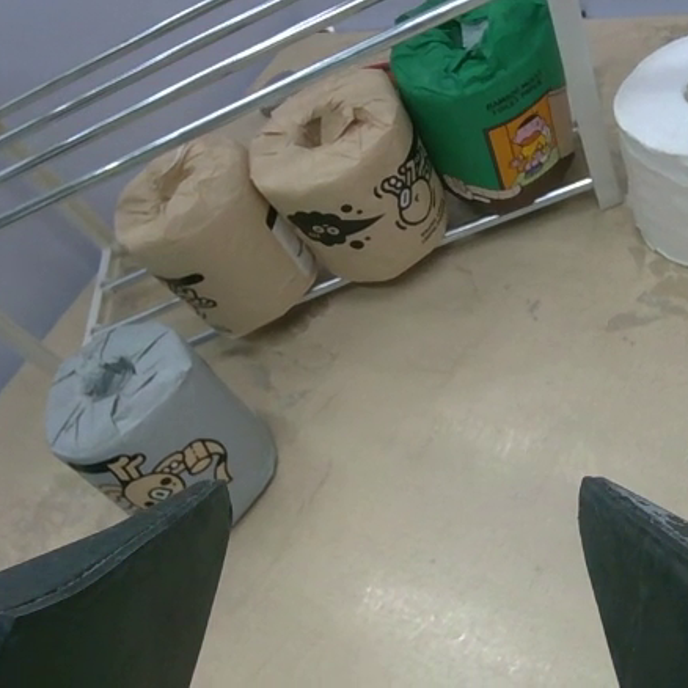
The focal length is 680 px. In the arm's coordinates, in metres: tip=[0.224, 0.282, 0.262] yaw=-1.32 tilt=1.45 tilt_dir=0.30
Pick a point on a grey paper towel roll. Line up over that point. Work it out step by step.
Grey paper towel roll: pixel (150, 428)
Spot straight below the gripper: below the picture
Offset right in the picture ≈ -0.206 m
Offset up in the picture ≈ 0.138 m
Picture right, in the arm's axes = (cos(yaw), sin(yaw)) = (cos(-1.32), sin(-1.32)) = (0.248, -0.969)
Picture up, in the arm's axes = (-sin(yaw), cos(yaw)) = (0.969, 0.248)
Move = offset right * picture right + offset up * picture up = -0.206 * (0.248, -0.969) + 0.138 * (0.969, 0.248) = (0.083, 0.234) m
Goal = tip + move = (0.224, 0.282) + (0.083, 0.234) = (0.307, 0.516) m
Length of the move = sqrt(0.083^2 + 0.234^2) = 0.248 m
Lined up to begin with (within 0.02 m)? 0.248 >= 0.02, so no
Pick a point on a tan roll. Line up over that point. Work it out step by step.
Tan roll: pixel (340, 162)
Spot straight below the gripper: below the picture
Offset right in the picture ≈ -0.081 m
Offset up in the picture ≈ 0.283 m
Picture right, in the arm's axes = (cos(yaw), sin(yaw)) = (cos(-1.32), sin(-1.32)) = (0.248, -0.969)
Picture up, in the arm's axes = (-sin(yaw), cos(yaw)) = (0.969, 0.248)
Move = offset right * picture right + offset up * picture up = -0.081 * (0.248, -0.969) + 0.283 * (0.969, 0.248) = (0.254, 0.149) m
Goal = tip + move = (0.224, 0.282) + (0.254, 0.149) = (0.478, 0.431) m
Length of the move = sqrt(0.254^2 + 0.149^2) = 0.294 m
Lined up to begin with (within 0.02 m)? 0.294 >= 0.02, so no
